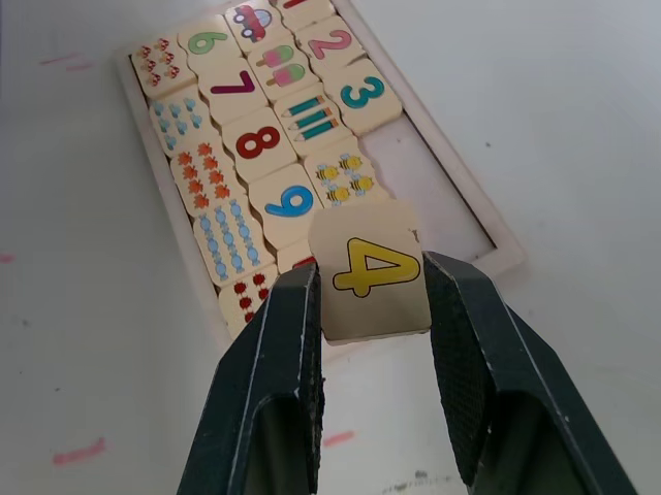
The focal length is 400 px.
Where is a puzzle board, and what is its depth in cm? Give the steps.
Location: (285, 83)
Opposite edges: (166, 206), (428, 115)
Size in pixels = sqrt((428 - 166)^2 + (206 - 115)^2) = 277 px
Physical size ≈ 12.9 cm
Distance from the camera = focal length * physical size / size in pixels = 400 * 12.9 / 277 = 18.6 cm
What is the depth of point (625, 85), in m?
0.182
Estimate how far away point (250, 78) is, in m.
0.202
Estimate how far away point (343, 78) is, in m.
0.195
